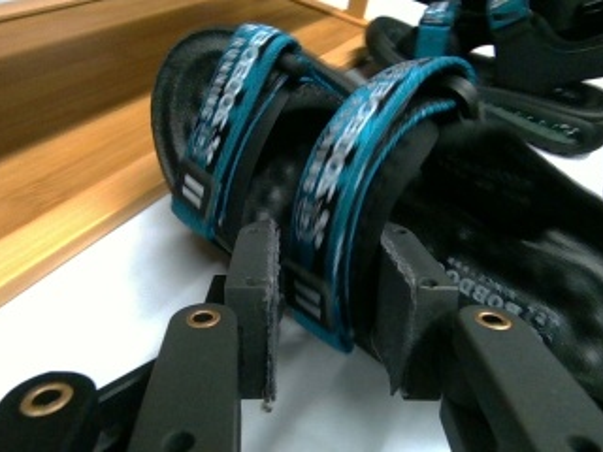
Prompt: Is point [249, 424] less than 30 cm away from where the picture was taken? Yes or no?
Response: yes

Prompt: Find a teal webbing strap and give the pixel. Answer "unknown" if you can't see it.
Response: [349, 177]

